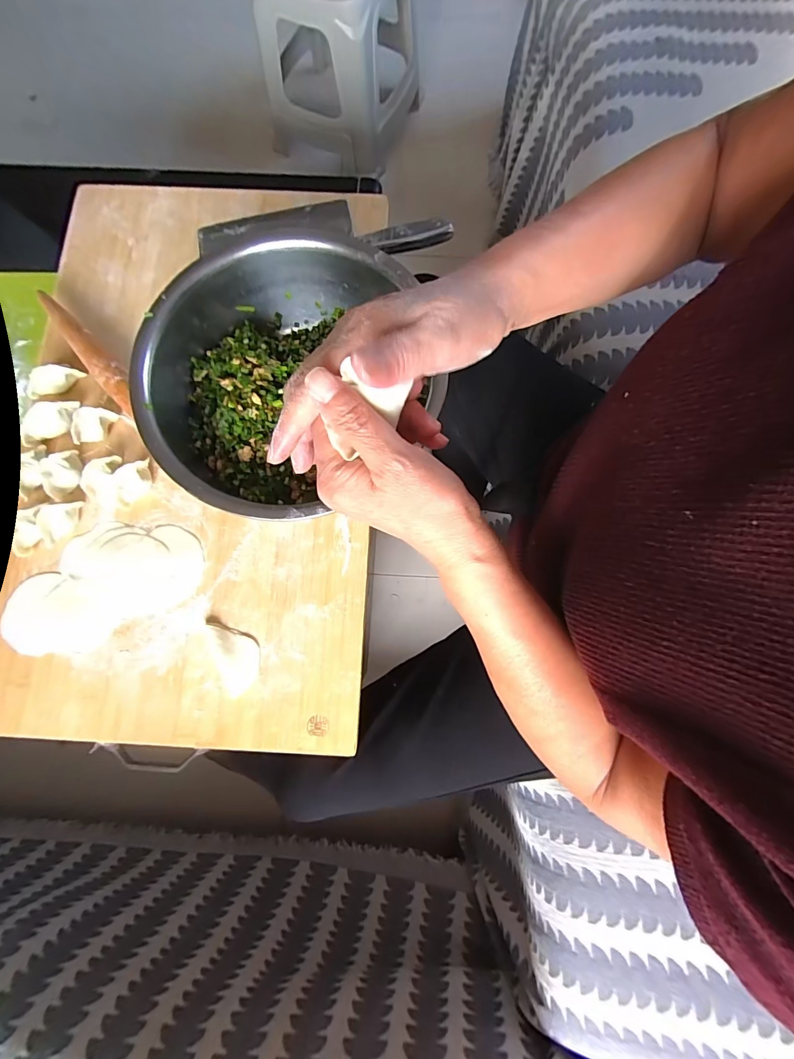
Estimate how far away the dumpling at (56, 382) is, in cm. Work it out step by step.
Edges: (26, 384), (86, 374)
Actual span ≈ 6.9 cm
Span in the image = √((86 - 26)² + (384 - 374)²) = 61 px
Focal length ≈ 400 px
Depth = focal length × actual span / span in the image = 400 × 6.9 / 61 = 45.2 cm
